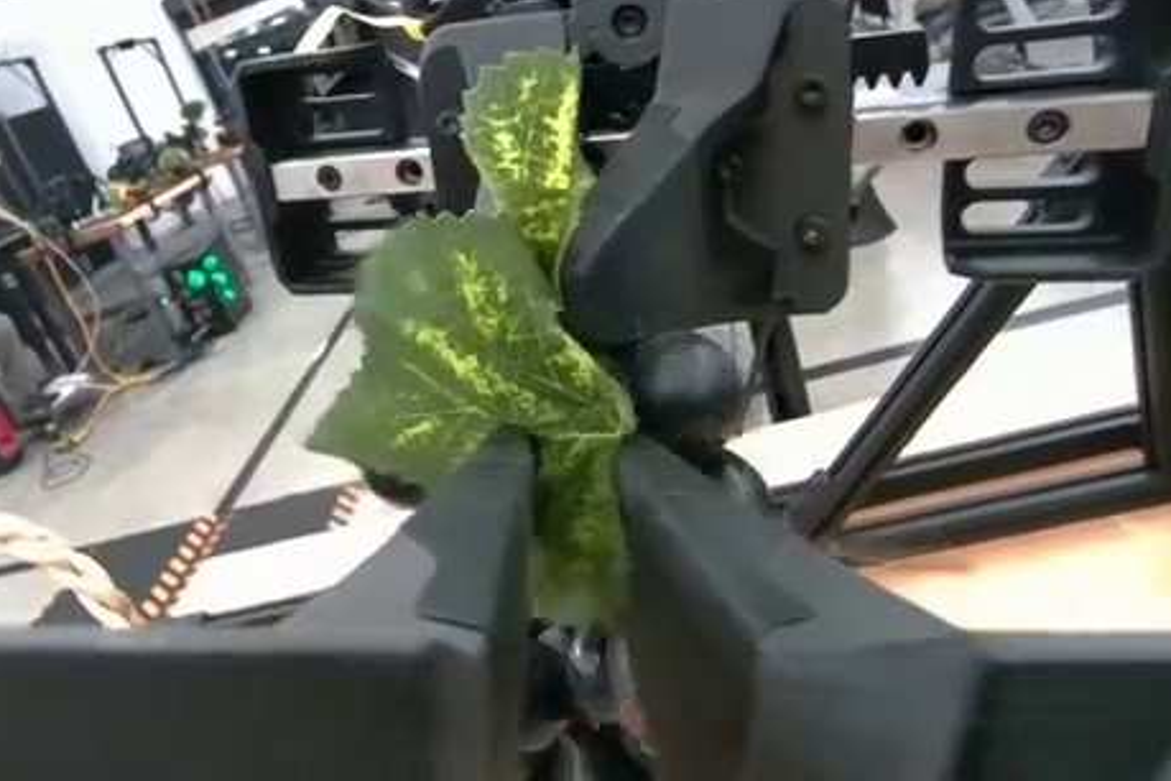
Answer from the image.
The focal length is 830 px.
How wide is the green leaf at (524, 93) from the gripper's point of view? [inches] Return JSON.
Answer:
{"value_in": 0.6}
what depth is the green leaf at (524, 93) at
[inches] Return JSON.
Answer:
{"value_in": 4.8}
